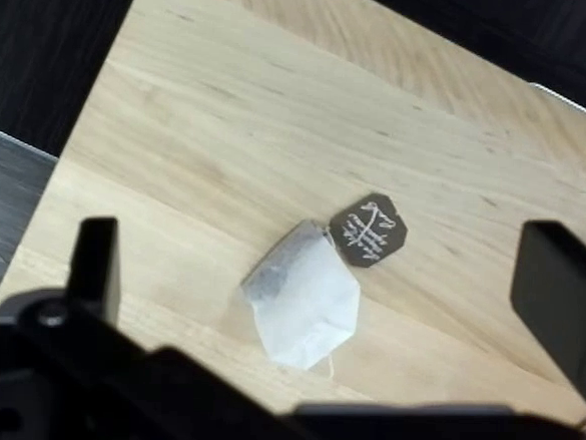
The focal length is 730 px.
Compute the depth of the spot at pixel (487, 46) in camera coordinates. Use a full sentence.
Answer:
From the lens, the spot at pixel (487, 46) is about 117 cm away.
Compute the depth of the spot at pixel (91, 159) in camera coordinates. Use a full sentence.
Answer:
From the lens, the spot at pixel (91, 159) is about 29 cm away.
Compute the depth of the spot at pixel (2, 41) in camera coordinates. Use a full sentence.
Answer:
From the lens, the spot at pixel (2, 41) is about 105 cm away.
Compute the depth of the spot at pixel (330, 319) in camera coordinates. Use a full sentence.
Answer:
From the lens, the spot at pixel (330, 319) is about 27 cm away.
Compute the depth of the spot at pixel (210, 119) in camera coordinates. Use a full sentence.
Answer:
From the lens, the spot at pixel (210, 119) is about 29 cm away.
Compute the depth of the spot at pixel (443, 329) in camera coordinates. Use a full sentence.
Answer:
From the lens, the spot at pixel (443, 329) is about 34 cm away.
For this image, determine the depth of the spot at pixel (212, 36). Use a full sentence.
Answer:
The image puts the spot at pixel (212, 36) at a depth of 28 cm.
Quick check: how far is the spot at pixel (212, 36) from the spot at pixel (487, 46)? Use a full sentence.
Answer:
The actual distance between the spot at pixel (212, 36) and the spot at pixel (487, 46) is close to 97 cm.
